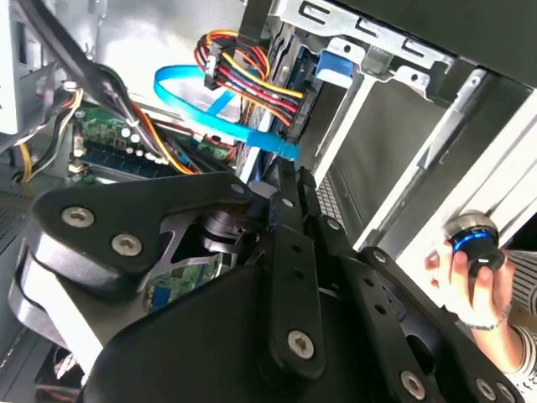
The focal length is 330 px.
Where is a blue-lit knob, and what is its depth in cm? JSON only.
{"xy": [472, 232], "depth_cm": 39.8}
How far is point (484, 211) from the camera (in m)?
0.412
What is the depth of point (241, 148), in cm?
25.2
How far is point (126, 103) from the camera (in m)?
0.241
